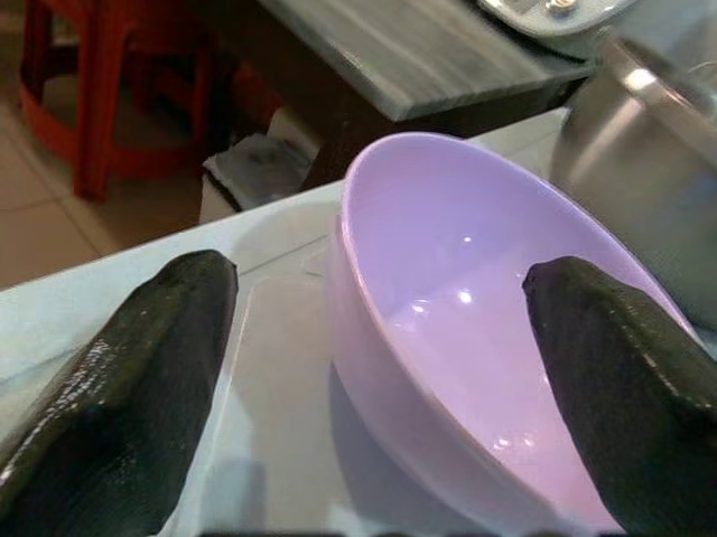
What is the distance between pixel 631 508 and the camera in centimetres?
6.7

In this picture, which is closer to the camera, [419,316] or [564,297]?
[564,297]

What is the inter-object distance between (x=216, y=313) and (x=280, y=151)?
37.57 inches

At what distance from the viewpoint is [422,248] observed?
19.5 centimetres

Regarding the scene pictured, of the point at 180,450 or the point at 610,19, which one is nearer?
the point at 180,450

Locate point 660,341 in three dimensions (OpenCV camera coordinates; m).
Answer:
(0.044, 0.012, 0.065)

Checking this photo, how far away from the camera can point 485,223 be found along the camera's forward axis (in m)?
0.200

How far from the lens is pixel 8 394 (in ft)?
0.387

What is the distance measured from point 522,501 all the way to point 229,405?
0.289 ft

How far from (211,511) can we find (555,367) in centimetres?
9.6

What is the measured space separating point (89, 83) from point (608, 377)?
1.031 metres

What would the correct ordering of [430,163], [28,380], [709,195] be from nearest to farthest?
[28,380]
[430,163]
[709,195]

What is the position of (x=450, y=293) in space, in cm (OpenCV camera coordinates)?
(4.1, 1.4, 20.0)

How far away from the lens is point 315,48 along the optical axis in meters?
0.379

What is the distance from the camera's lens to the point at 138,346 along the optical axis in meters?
0.063

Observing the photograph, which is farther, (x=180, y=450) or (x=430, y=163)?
(x=430, y=163)

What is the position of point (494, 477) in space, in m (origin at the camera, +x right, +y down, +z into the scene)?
(0.029, 0.045, 0.095)

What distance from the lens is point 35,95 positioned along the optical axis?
103.6 centimetres

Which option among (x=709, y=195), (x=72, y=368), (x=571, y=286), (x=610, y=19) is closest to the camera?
(x=72, y=368)

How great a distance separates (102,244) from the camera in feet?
3.178

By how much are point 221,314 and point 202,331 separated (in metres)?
0.010

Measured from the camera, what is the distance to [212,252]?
9.2 centimetres

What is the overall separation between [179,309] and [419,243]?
0.442 feet
